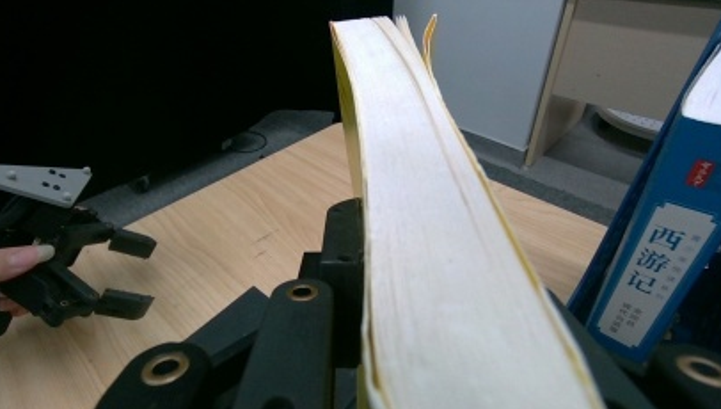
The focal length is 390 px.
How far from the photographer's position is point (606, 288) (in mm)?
190

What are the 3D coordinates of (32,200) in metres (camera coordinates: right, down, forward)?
(-0.250, -0.003, 0.289)

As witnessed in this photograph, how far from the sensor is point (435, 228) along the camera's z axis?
74 mm

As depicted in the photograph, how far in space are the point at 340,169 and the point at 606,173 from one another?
4.709 feet

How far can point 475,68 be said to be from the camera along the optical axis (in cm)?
155.7

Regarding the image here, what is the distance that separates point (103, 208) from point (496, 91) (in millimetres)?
1619

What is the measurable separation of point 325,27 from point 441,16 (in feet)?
1.581

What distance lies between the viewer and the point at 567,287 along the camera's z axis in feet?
1.266

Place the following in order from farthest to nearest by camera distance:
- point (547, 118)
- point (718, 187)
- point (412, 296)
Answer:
point (547, 118), point (718, 187), point (412, 296)

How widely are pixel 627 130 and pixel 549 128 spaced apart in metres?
0.398

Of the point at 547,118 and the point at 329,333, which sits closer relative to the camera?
the point at 329,333

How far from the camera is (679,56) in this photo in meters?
1.128

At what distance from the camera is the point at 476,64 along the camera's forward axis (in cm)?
154.7

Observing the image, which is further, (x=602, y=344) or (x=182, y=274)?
(x=182, y=274)

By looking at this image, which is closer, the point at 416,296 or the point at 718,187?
the point at 416,296

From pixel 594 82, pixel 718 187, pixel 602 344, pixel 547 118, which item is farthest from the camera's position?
pixel 547 118

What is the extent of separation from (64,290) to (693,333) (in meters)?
0.521

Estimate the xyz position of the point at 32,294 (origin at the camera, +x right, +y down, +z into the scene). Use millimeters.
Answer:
(-244, 67, 282)

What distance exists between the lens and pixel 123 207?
1497mm

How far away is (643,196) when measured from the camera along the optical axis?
0.164m

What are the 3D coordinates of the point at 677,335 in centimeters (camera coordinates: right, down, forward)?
(27.6, 11.4, 33.6)

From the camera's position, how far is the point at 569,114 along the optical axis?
5.624 feet
